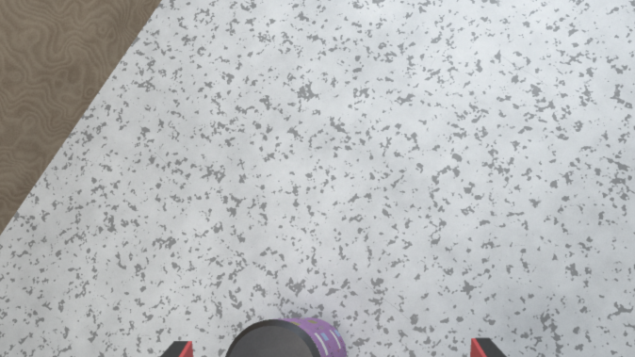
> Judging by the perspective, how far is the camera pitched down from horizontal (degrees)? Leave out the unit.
71
